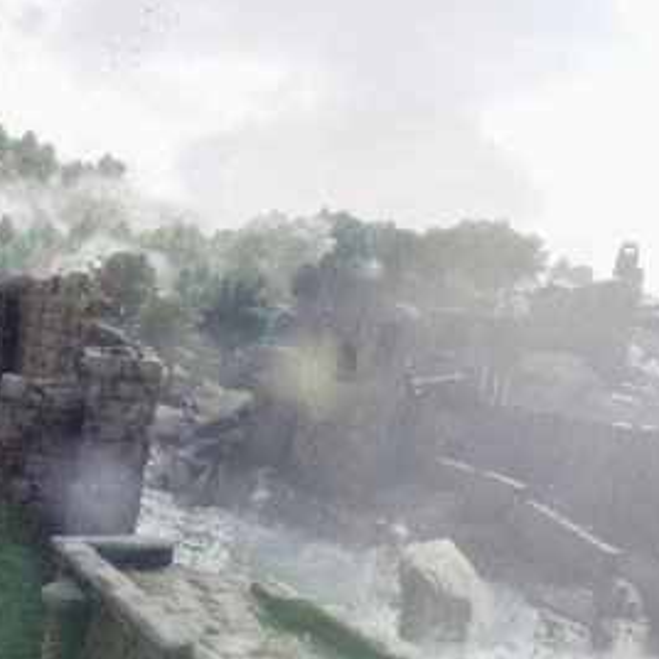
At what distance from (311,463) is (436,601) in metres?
19.6

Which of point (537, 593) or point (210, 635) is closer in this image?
point (210, 635)

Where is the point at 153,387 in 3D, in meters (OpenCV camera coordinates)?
(-3.14, 1.08, 13.59)

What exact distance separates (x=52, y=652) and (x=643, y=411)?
8011 cm

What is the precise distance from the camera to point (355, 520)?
153 feet

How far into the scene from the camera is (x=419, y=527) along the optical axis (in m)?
45.4

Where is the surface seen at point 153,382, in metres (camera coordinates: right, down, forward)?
(-3.14, 1.00, 13.59)

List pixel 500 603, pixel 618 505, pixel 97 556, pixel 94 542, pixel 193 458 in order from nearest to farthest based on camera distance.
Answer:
pixel 97 556
pixel 94 542
pixel 500 603
pixel 618 505
pixel 193 458

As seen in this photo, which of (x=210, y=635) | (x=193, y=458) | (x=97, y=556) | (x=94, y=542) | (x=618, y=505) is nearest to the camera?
(x=210, y=635)

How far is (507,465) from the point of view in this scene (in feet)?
188

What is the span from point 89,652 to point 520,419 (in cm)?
5171

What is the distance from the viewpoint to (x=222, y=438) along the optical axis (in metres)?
57.2

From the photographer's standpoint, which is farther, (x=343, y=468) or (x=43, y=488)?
(x=343, y=468)

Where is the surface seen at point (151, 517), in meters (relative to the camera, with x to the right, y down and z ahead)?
(-10.22, 10.89, 42.95)

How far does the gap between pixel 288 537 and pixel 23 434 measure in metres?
33.3

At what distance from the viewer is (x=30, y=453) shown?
505 inches

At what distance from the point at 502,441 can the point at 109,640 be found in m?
52.1

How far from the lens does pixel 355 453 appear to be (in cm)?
5075

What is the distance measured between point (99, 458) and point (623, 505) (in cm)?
4335

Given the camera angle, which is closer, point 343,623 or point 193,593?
point 343,623

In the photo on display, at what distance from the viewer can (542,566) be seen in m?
41.3

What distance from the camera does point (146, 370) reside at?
44.3 ft

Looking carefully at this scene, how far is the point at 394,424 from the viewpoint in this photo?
5246 centimetres
